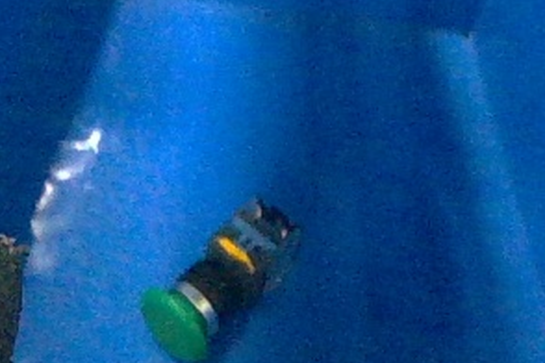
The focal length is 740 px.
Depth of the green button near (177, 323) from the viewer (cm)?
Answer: It's about 31.6 centimeters away.
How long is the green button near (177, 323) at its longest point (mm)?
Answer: About 38 millimeters.
